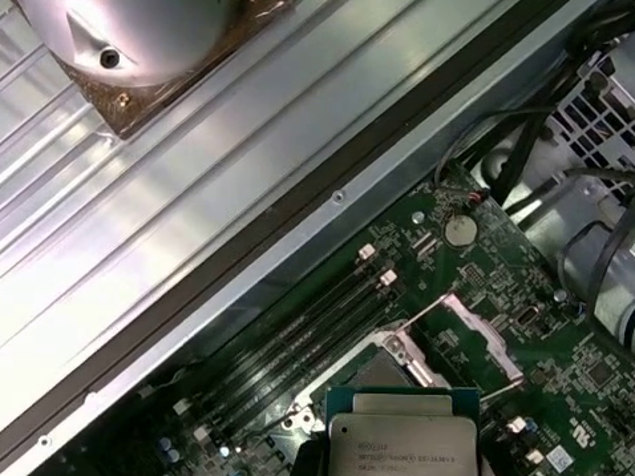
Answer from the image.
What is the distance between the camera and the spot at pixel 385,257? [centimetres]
Roughly 33.4 centimetres.
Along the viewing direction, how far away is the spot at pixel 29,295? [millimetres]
Somewhere near 382 millimetres.
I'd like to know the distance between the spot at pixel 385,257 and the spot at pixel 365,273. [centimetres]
Roughly 1.7 centimetres.
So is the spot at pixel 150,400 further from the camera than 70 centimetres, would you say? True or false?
False.
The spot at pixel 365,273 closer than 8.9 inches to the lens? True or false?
False.
